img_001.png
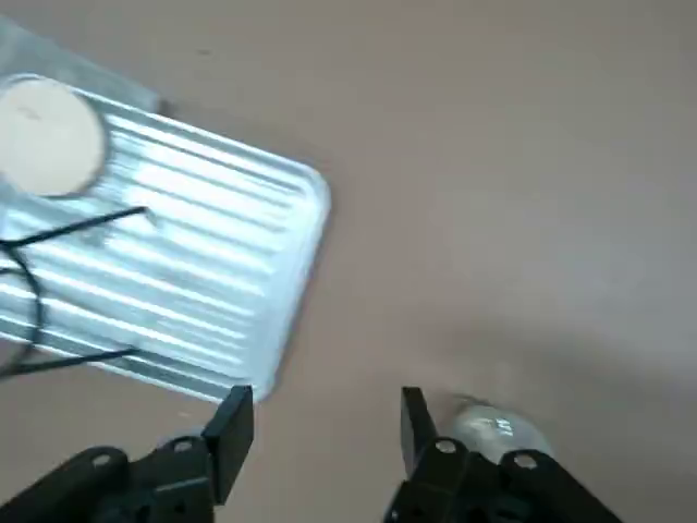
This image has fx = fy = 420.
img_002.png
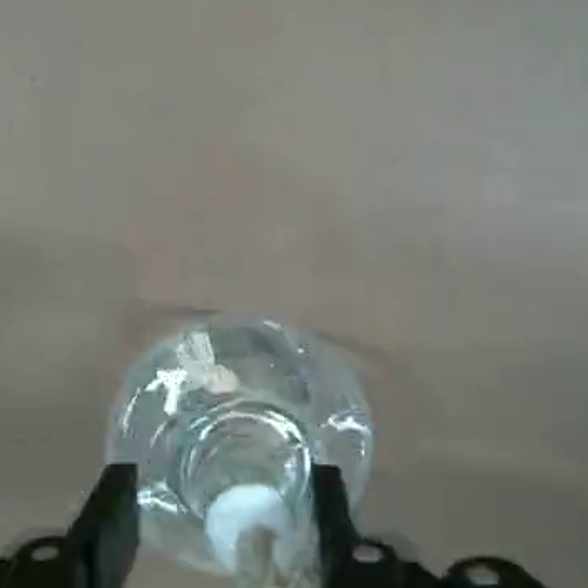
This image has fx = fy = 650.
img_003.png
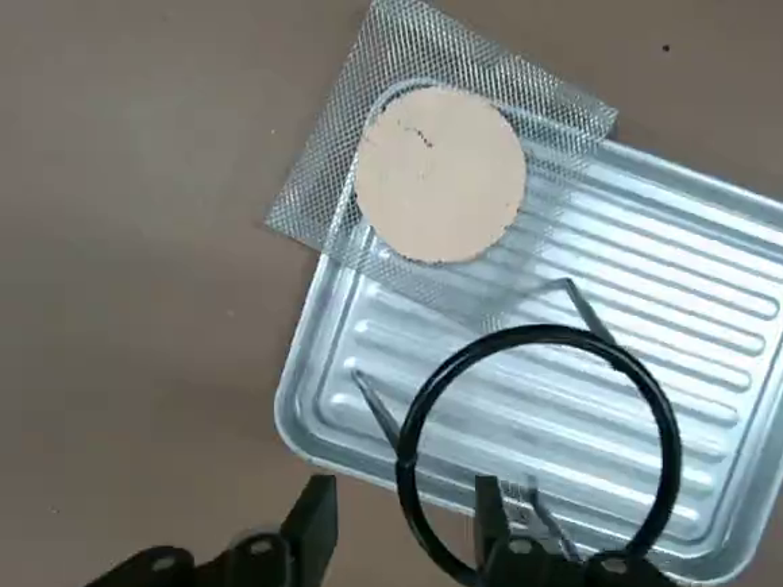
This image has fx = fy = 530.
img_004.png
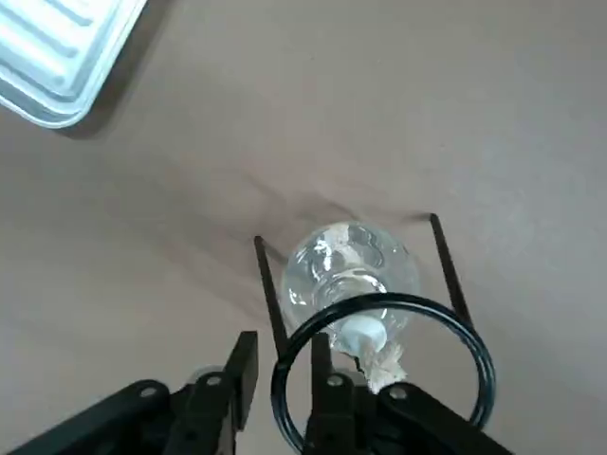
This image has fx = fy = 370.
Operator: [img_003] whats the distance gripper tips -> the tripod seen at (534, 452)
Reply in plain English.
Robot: 0.133 m, roughly.
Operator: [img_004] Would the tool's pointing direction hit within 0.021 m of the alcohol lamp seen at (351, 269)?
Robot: No
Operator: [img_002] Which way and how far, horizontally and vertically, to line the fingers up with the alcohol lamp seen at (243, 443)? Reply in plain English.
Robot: 0.004 m right and 0.010 m up.
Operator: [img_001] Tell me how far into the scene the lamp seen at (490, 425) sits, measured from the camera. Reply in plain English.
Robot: It's 0.342 m away.
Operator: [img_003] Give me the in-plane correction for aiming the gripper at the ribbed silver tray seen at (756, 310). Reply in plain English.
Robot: That's 0.174 m right and 0.046 m up.
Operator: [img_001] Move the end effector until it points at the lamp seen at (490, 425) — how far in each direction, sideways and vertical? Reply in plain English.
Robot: Shift 0.119 m right and 0.101 m down.
